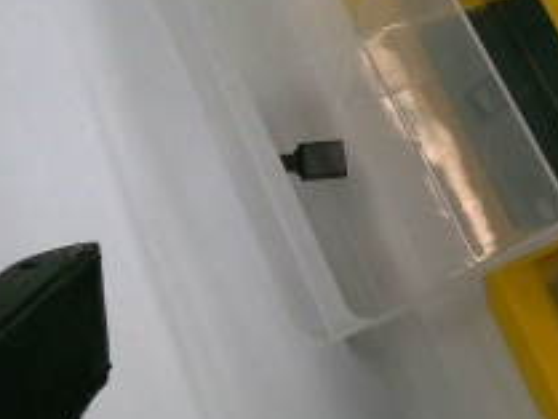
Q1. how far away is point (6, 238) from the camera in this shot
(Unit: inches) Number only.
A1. 9.6

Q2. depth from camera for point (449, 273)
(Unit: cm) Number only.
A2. 24.5

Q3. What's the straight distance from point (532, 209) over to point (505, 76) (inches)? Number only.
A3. 4.3

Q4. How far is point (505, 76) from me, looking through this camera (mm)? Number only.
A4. 250

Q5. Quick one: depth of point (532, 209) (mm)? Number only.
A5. 163

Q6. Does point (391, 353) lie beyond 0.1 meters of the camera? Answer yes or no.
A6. yes

